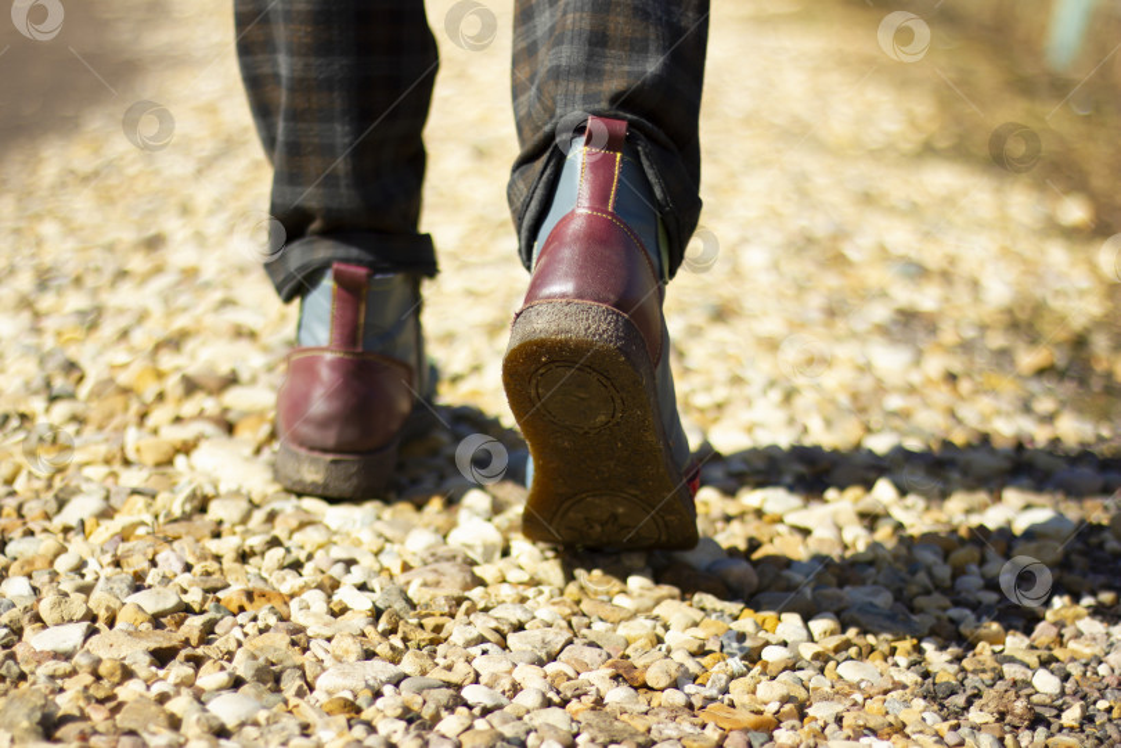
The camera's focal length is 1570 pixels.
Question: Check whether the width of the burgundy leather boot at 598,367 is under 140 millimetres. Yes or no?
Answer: Yes

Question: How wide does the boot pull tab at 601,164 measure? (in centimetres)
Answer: About 2.3 centimetres.

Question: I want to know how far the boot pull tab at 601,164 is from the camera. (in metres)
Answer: Roughly 0.900 metres from the viewpoint.

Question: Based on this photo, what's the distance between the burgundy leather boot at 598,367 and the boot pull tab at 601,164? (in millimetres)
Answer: It comes to 130 millimetres.

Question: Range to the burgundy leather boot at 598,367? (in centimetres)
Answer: That's 84.5 centimetres.

